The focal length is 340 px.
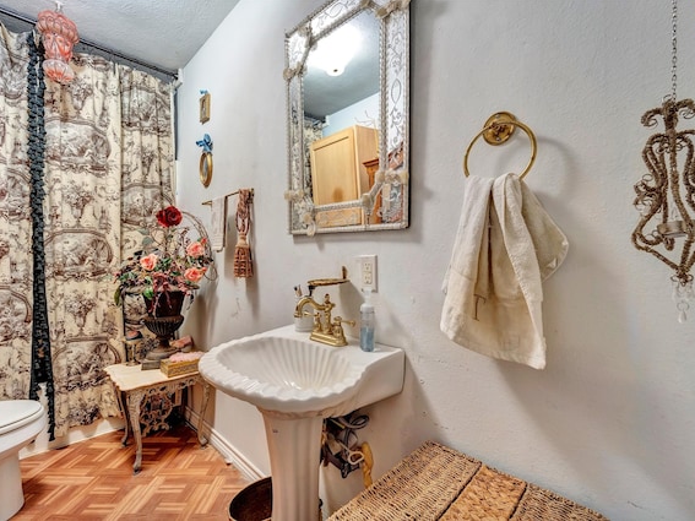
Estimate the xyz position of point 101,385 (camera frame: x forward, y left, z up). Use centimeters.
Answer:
(215, 154, -78)

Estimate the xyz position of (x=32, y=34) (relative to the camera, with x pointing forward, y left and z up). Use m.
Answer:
(1.92, 1.76, 1.26)

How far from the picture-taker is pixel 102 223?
2144 millimetres

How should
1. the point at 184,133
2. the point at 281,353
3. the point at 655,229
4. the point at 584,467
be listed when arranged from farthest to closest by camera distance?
1. the point at 184,133
2. the point at 281,353
3. the point at 584,467
4. the point at 655,229

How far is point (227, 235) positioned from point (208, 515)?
134 centimetres

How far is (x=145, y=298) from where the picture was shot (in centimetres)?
197

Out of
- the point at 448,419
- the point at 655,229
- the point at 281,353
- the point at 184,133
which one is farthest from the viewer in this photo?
the point at 184,133

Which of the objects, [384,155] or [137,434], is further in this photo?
[137,434]

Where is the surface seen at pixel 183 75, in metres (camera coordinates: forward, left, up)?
(2.42, 1.16, 1.31)

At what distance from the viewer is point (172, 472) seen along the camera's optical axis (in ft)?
5.99

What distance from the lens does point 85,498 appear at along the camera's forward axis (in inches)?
64.4

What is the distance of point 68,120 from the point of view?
2.04 meters

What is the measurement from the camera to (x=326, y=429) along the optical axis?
3.93 feet

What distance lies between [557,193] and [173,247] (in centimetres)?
227

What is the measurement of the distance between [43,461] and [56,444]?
0.43ft

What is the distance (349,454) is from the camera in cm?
114

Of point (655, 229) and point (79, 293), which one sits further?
point (79, 293)

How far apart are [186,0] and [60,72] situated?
0.80m

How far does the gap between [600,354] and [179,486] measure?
1.94 m

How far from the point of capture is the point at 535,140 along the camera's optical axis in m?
0.78

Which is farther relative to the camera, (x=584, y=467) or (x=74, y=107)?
(x=74, y=107)

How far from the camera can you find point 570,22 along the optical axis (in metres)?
0.74

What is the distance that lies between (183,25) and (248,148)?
0.93 metres
